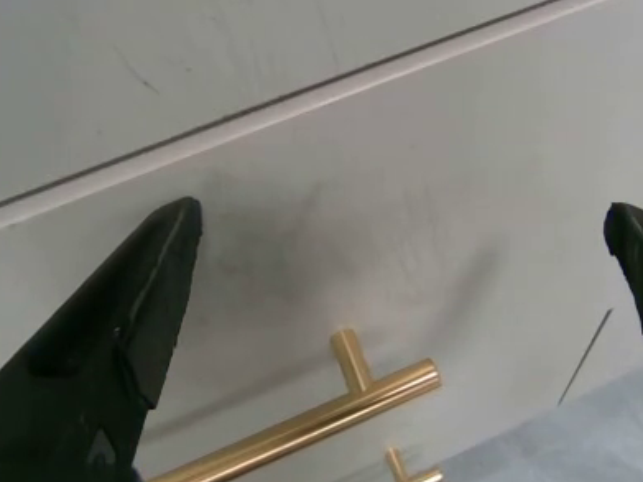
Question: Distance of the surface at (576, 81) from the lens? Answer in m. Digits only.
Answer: 0.215

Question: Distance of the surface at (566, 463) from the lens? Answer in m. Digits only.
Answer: 0.531

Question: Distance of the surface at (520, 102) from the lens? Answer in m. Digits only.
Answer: 0.216

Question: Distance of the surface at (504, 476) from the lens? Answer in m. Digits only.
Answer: 0.539

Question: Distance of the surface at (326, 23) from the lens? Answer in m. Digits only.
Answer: 0.173

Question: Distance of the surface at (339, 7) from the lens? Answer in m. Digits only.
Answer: 0.171

